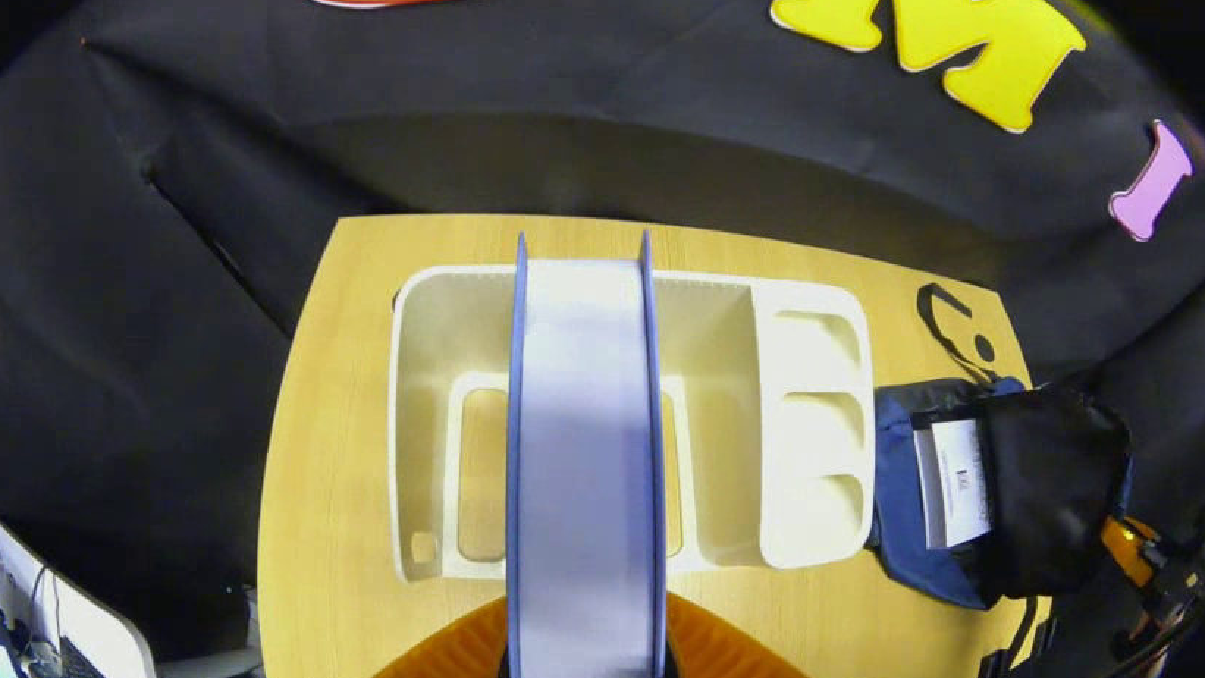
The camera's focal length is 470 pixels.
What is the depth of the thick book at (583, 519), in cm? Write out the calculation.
True size ≈ 4.0 cm
Edges: (507, 519), (664, 519)
Size in the image = 664 - 507 = 157 px
Depth = focal length · true size / size in the image = 470 · 4.0 / 157 = 12.0 cm
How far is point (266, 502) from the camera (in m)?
0.367
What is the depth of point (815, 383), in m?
0.307
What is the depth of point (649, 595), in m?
0.107
